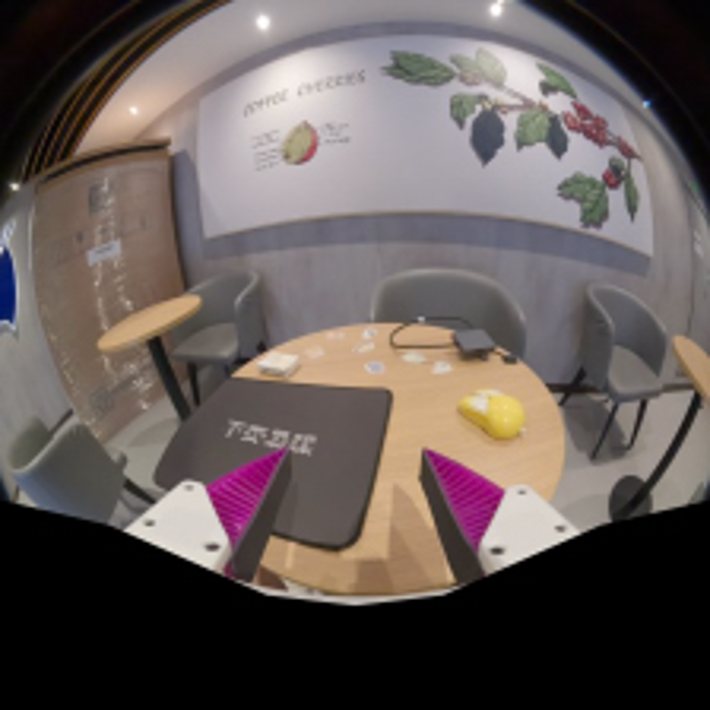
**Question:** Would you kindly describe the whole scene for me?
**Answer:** A gripper with two magenta and black fingers reaches towards a light wooden table holding a dark mat, a yellow rounded object and several small items. Grey chairs and other small tables stand around it. On the wall behind is a wide white panel with a botanical illustration of leaves and red berries.

**Question:** By what amount is pixel <385, 220> deeper than the yellow mouse at <492, 410>? Roughly is fine.
**Answer:** 3 feet

**Question:** Tell me how far into the scene the round wooden table at <407, 470> sits, measured from the camera. Roughly is fine.
**Answer:** 1 foot

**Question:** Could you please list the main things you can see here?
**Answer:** I can see wooden tables, grey chairs, a dark mat, a yellow mouse-shaped object, a small dark box with a cable, some small pale pieces, a wall picture and two gripper fingers.

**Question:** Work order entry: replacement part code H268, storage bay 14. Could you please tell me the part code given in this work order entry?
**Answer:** The part code is H268.

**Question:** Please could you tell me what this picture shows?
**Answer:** It shows a gripper's view of a wooden table with a few items on it, in a seating area with grey chairs and a large plant illustration on the wall.

